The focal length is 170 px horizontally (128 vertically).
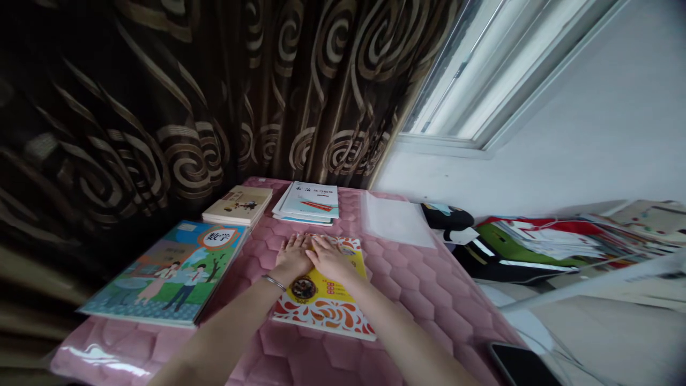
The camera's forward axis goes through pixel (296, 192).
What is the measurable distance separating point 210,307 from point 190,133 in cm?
48.7

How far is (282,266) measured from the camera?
366 millimetres

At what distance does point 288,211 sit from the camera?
62.0 cm

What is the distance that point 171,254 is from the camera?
0.390 metres

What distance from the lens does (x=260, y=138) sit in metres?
0.768

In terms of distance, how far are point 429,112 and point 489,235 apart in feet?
3.962

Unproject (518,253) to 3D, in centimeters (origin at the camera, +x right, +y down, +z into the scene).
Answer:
(132.2, 48.1, 100.6)

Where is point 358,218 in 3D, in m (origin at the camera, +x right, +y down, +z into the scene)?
(0.219, 0.125, 0.613)

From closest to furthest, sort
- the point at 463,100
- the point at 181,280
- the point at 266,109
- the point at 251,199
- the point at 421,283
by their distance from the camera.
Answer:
the point at 181,280 → the point at 421,283 → the point at 251,199 → the point at 266,109 → the point at 463,100

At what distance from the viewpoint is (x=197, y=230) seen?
0.469 metres

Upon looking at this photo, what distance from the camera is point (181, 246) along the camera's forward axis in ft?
1.359

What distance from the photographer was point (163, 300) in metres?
0.301

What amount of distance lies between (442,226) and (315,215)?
0.845m

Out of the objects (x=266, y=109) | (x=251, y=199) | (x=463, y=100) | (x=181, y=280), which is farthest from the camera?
(x=463, y=100)

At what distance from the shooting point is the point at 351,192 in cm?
80.7

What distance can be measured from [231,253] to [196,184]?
273mm

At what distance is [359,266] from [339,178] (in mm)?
533

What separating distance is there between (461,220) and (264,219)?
109.8 cm

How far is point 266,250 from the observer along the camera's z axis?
1.543 ft

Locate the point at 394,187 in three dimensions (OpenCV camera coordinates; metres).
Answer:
(0.590, -0.043, 1.033)

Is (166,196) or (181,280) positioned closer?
(181,280)

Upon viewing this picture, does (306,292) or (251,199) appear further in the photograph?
(251,199)
